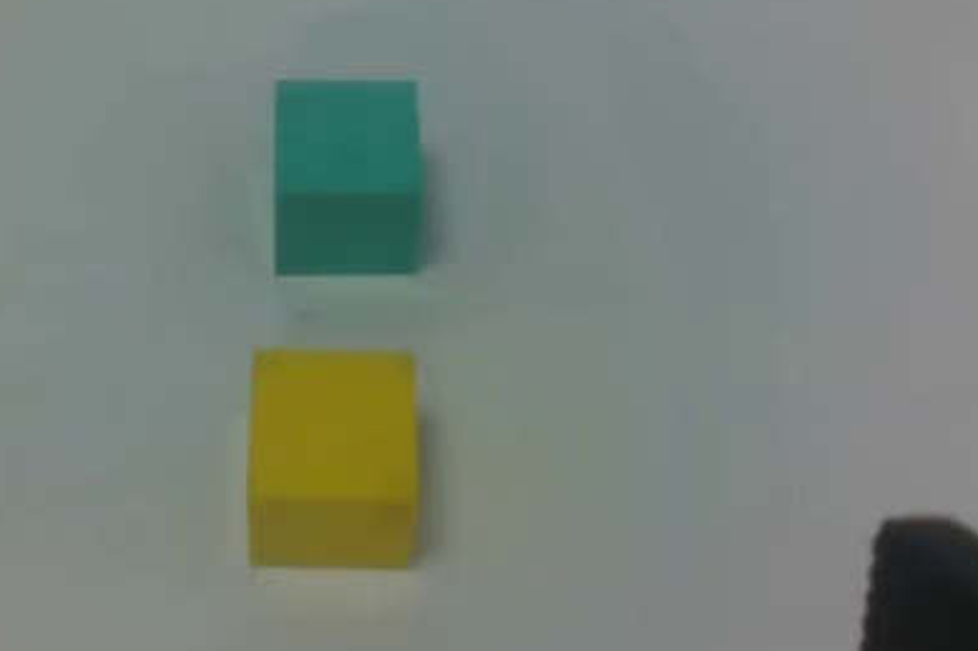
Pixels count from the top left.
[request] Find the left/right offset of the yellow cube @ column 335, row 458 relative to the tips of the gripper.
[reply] Right: 1.4 cm.
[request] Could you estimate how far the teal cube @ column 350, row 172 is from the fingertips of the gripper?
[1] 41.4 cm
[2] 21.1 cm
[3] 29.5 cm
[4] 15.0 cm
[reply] [3]
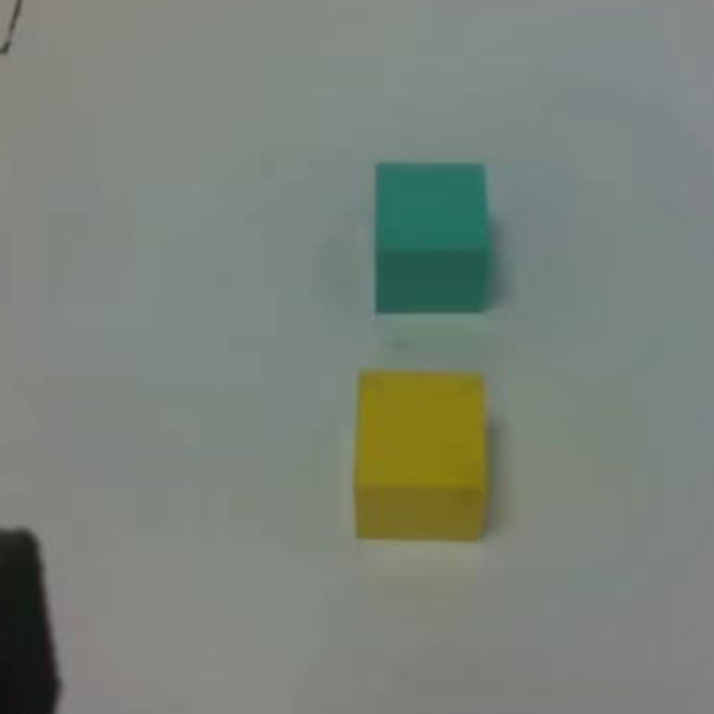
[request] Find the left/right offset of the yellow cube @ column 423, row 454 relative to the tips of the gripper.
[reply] Right: 1.5 cm.
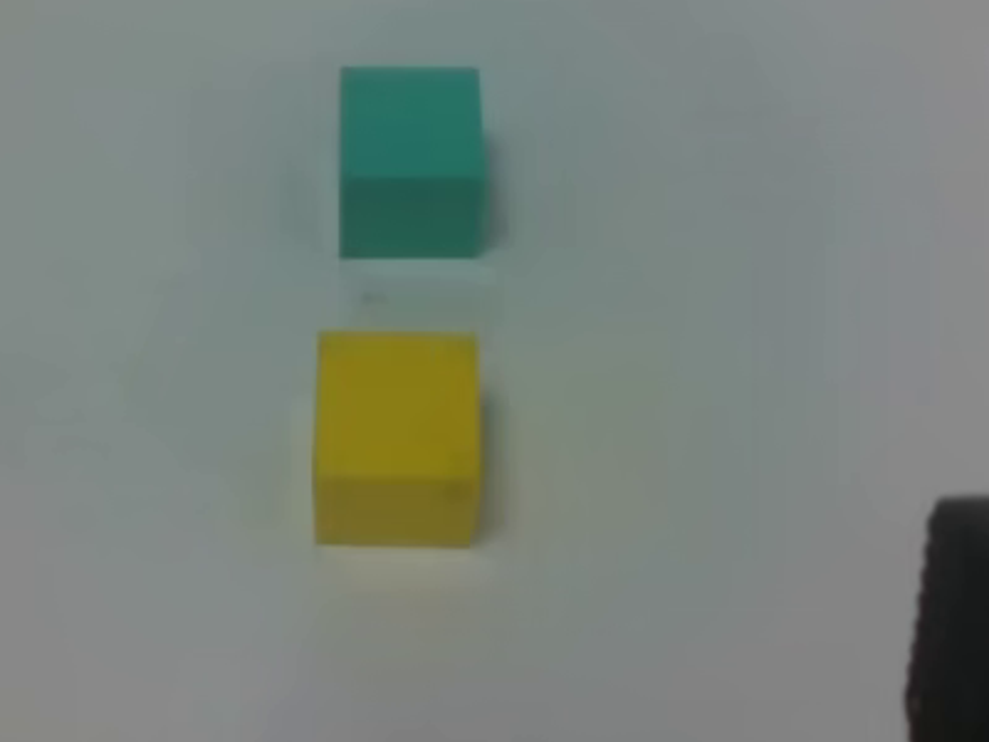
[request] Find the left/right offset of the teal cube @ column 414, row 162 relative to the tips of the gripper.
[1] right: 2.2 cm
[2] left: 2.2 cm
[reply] [1]
